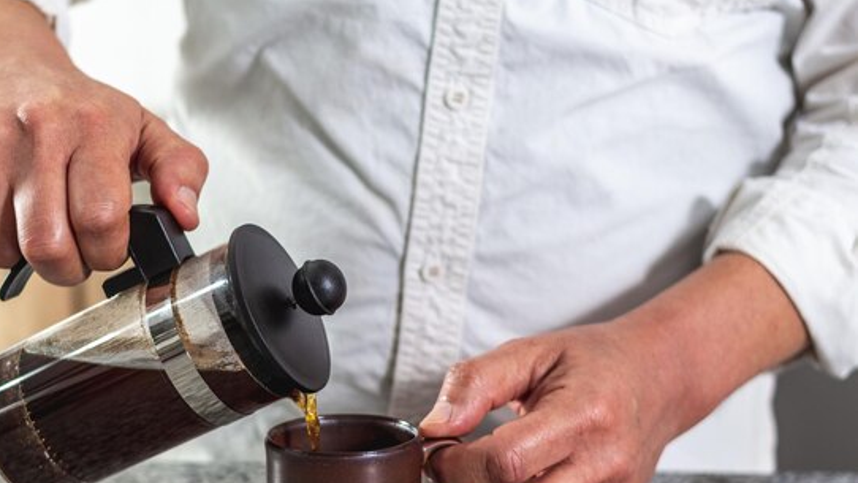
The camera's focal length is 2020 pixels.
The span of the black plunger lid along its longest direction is 8 cm.
